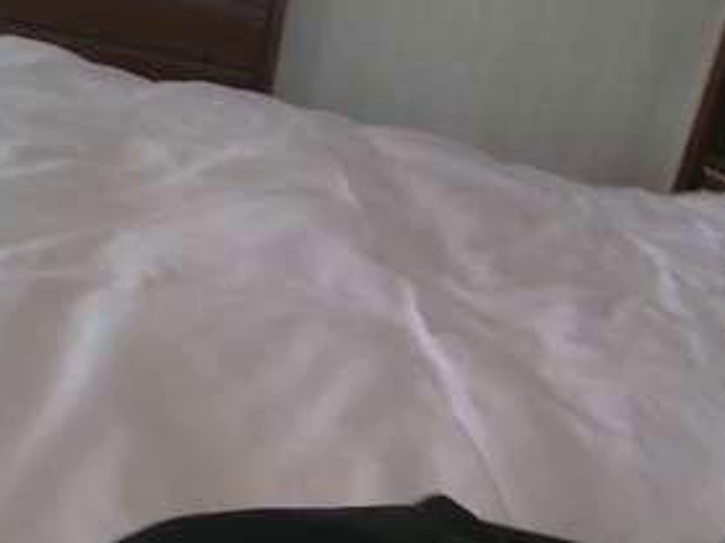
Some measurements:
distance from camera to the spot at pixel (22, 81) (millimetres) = 1130
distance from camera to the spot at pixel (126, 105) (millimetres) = 1173
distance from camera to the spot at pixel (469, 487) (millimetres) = 483
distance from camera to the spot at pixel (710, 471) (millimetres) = 567
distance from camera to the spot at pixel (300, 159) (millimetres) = 1090
